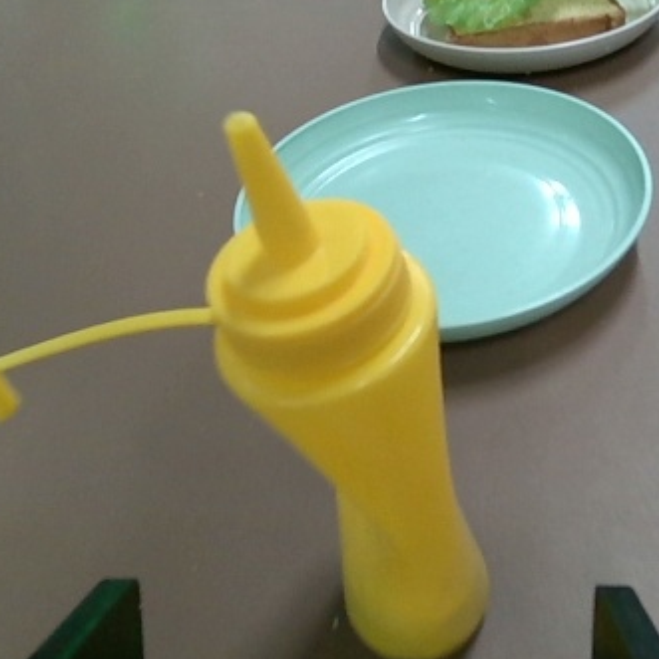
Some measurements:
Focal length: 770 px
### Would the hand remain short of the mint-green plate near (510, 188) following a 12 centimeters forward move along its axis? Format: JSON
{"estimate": true}

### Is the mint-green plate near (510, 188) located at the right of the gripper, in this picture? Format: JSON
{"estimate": true}

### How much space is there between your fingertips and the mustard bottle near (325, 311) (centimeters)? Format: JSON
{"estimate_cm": 6.7}

